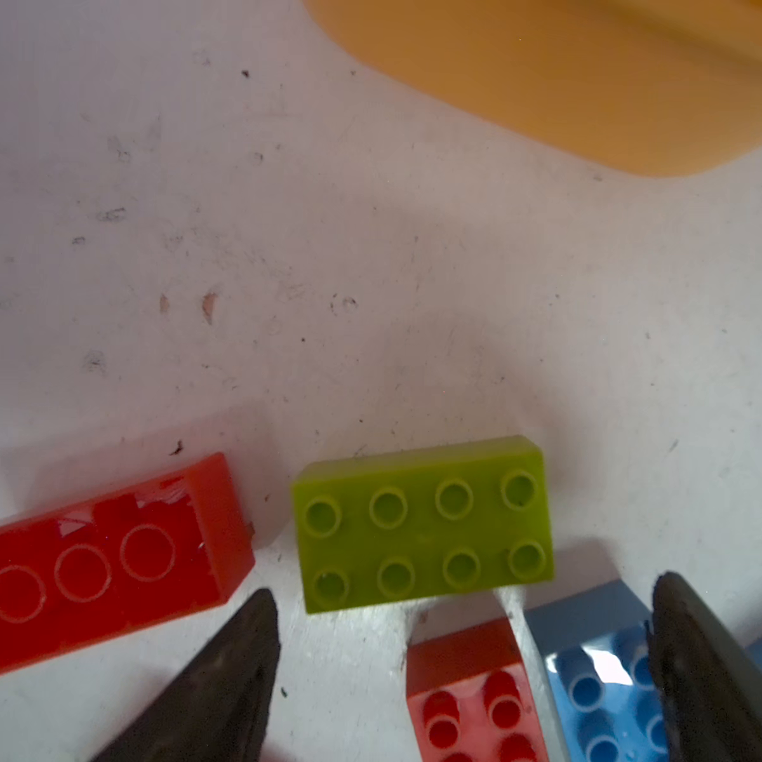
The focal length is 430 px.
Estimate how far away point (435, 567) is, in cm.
10.8
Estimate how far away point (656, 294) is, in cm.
12.6
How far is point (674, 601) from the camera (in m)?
0.081
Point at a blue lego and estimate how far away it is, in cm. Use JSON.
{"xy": [594, 665], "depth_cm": 8.2}
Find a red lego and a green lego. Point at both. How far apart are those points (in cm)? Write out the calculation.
Red lego: at (474, 686), depth ≈ 11.0 cm
Green lego: at (421, 524), depth ≈ 10.8 cm
Offset across the image ≈ 4.2 cm
Depth offset = 11.0 - 10.8 = 0.2 cm
Total distance = sqrt(offset across the image^2 + depth offset^2) = sqrt(4.2^2 + 0.2^2) = 4.2 cm
